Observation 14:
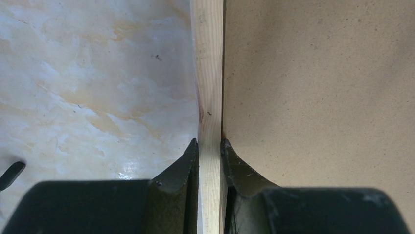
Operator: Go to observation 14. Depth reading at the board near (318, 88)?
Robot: 13.0 cm.
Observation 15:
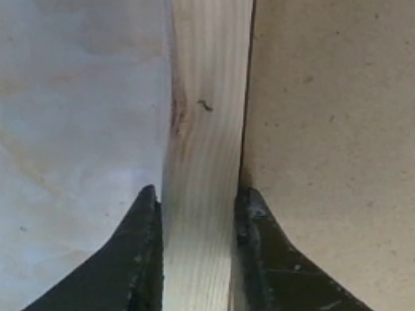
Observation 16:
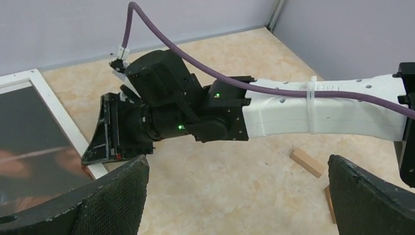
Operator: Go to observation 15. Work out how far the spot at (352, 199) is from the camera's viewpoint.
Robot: 15.5 cm.
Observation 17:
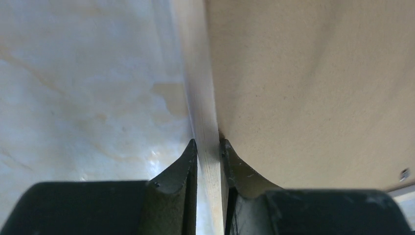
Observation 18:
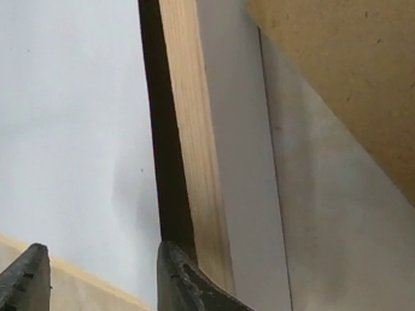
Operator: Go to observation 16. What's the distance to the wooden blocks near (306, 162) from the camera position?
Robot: 62.4 cm.
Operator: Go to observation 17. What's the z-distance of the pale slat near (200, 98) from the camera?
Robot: 13.5 cm.
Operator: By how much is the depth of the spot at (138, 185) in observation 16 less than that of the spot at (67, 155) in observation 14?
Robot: 3.9 cm.
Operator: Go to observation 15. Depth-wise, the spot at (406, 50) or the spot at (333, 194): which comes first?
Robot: The spot at (406, 50).
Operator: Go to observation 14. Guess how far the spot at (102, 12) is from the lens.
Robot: 11.5 cm.
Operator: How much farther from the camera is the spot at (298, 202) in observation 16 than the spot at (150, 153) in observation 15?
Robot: 41.1 cm.
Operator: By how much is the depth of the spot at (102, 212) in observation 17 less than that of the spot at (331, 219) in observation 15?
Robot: 12.7 cm.
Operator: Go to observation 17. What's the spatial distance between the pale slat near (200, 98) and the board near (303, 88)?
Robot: 7.4 cm.
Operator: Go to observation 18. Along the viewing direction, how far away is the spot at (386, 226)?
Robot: 12.7 cm.
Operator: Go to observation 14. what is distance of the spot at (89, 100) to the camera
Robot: 14.6 cm.
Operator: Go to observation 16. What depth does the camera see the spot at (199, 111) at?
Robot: 39.5 cm.
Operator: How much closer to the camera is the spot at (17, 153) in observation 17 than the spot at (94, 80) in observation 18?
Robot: 6.3 cm.
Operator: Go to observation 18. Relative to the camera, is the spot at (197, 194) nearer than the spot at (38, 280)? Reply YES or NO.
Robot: NO.
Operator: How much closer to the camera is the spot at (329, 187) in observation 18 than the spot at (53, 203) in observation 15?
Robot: 3.1 cm.
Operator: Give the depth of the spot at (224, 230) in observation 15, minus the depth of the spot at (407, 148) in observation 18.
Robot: 3.6 cm.
